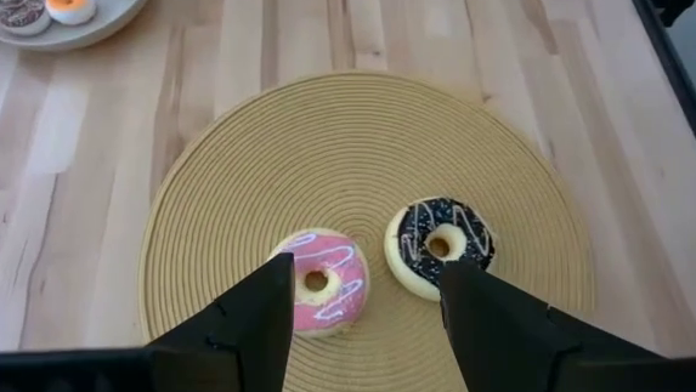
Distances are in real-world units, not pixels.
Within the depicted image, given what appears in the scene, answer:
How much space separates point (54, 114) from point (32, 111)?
0.024 meters

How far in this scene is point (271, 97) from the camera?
15.16 inches

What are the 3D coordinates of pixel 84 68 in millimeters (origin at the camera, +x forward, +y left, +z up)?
(404, 278, 134)

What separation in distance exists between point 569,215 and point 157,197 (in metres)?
0.356

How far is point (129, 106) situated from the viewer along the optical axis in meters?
0.385

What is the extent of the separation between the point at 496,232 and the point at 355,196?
0.121 metres

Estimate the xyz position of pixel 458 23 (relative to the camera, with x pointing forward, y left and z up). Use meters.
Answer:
(0.425, -0.117, 0.184)

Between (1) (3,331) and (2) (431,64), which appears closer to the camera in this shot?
(1) (3,331)

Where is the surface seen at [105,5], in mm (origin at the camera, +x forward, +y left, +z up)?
(429, 271, 212)

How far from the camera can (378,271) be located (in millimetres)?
318

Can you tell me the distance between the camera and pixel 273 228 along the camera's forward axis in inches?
13.05

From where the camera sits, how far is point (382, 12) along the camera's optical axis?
43.2 cm

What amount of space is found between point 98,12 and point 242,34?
164 millimetres

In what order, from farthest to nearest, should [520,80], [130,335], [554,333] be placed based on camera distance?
[520,80] > [130,335] > [554,333]

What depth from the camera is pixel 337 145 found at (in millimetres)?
363

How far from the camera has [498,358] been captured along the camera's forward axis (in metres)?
0.075

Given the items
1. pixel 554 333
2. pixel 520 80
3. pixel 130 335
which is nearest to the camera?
pixel 554 333

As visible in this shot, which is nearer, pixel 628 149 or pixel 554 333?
pixel 554 333

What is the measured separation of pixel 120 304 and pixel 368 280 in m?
0.201

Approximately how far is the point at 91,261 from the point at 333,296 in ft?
0.693

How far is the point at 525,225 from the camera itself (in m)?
0.332

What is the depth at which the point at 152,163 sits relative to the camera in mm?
360
